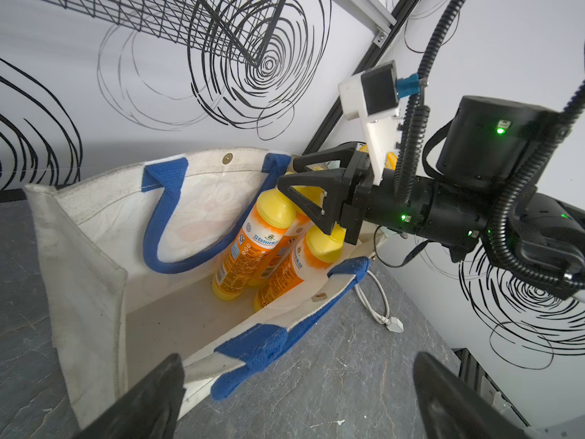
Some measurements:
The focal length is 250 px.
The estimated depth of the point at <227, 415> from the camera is 323 millimeters.
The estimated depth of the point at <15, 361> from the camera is 261 millimeters.
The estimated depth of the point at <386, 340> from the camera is 547 millimeters.
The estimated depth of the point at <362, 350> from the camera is 498 millimeters.
